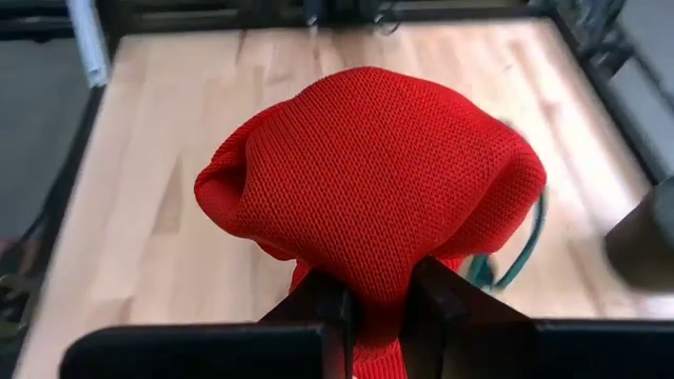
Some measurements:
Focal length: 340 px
point (116,302) vs point (170,201), which is further away Point (170,201).
the depth at point (349,111) in millimeters? 82 mm.
Verify: point (646,183) has smaller depth from the camera than point (476,25). Yes.
Report the depth value at point (22,317). Report lengths in millimeters. 343 mm.
i need the depth for point (86,292)
Report lengths in millimeters. 363 mm.
